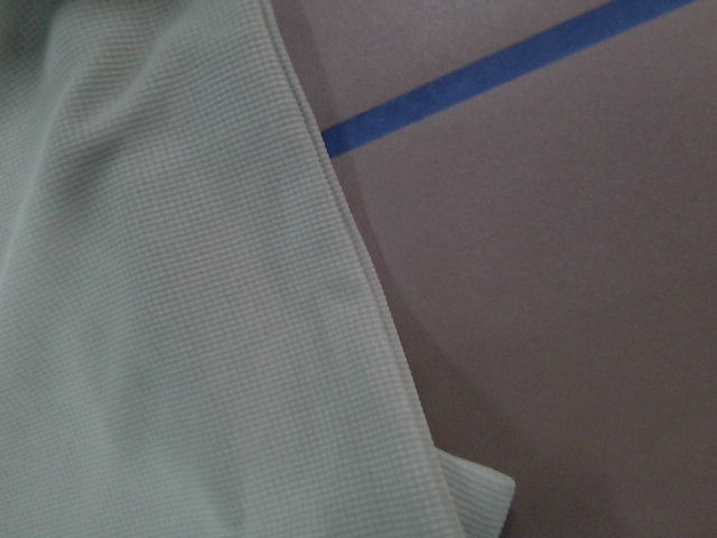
What's the depth of the surface at (x=446, y=123) in this frame? Answer in cm. Roughly is fine. Tell me briefly.
Answer:
Approximately 16 centimeters.
How much distance separates the camera from the surface at (x=621, y=309)? Answer in cm. Roughly is fine. Answer in a sentence.
Answer:
I'd say 16 centimeters.
What's the range from the camera to the surface at (x=332, y=109)? Answer in cm. Roughly is fine. Tell me briefly.
Answer:
17 centimeters from the camera.
Estimate the camera's range to the surface at (x=683, y=470). Answer in cm. Roughly is fine. Tell me briefly.
Answer:
Maybe 15 centimeters.
Depth to the surface at (x=636, y=397), please. Answer in cm. Roughly is fine. Tell me briefly.
Answer:
16 centimeters.
Quick one: depth of the surface at (x=184, y=331)? Answer in cm. Roughly is fine. Tell me briefly.
Answer:
Roughly 17 centimeters from the viewpoint.
